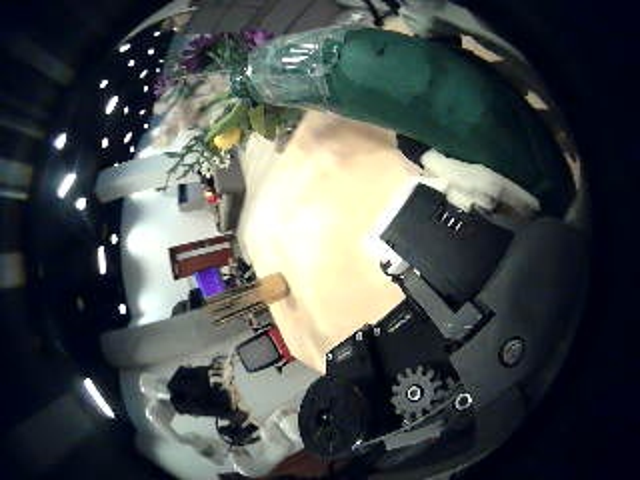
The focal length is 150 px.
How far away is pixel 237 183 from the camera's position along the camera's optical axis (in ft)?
8.437

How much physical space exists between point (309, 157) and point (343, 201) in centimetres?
13.8

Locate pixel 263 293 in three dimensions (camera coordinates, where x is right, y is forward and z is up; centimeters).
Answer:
(-17.6, 47.2, -19.1)

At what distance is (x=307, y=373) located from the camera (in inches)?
67.79

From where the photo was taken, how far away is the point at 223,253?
3.801 meters

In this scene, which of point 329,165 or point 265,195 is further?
point 265,195

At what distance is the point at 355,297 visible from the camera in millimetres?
297

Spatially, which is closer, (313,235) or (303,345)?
(313,235)

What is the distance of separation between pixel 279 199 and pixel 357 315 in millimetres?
385

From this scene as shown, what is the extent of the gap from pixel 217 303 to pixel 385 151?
551 millimetres

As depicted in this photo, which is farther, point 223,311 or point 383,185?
point 223,311

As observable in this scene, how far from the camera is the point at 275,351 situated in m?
1.698

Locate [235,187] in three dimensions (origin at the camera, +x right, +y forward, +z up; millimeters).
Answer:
(-1492, 2518, 912)

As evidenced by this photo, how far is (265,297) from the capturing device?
0.474 m

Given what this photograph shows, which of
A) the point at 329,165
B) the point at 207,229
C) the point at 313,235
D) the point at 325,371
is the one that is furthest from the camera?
the point at 207,229

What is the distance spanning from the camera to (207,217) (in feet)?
12.022

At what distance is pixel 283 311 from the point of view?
0.631 meters

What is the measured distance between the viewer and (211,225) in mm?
3694

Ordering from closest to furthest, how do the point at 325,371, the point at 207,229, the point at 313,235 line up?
the point at 313,235 → the point at 325,371 → the point at 207,229

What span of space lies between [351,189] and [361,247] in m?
0.105

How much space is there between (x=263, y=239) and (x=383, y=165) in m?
0.542

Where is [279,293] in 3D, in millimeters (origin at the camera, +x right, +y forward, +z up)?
(-130, 509, -202)

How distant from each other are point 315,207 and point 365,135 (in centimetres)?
18.0
